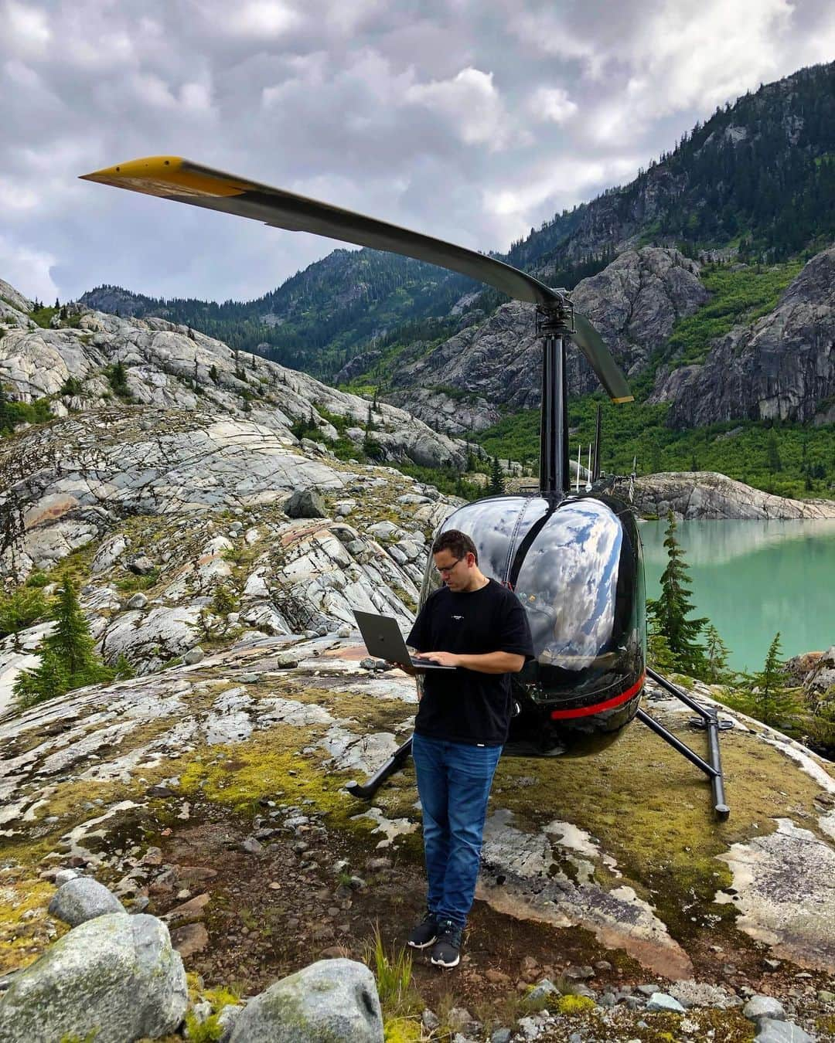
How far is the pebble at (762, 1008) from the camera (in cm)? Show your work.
Edge pixels: (742, 1012), (785, 1010)
Real size ≈ 19.0 cm
Size in the image = √((785 - 742)² + (1012 - 1010)²) = 43 px
Focal length ≈ 610 px
Depth = focal length · real size / size in the image = 610 · 19.0 / 43 = 269.5 cm
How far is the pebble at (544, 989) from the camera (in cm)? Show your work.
Edge pixels: (527, 992), (560, 992)
Real size ≈ 15.3 cm
Size in the image = 560 - 527 = 33 px
Depth = focal length · real size / size in the image = 610 · 15.3 / 33 = 282.8 cm
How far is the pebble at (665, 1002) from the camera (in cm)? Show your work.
Edge pixels: (646, 1003), (685, 1008)
Real size ≈ 18.0 cm
Size in the image = √((685 - 646)² + (1008 - 1003)²) = 39 px
Depth = focal length · real size / size in the image = 610 · 18.0 / 39 = 281.5 cm
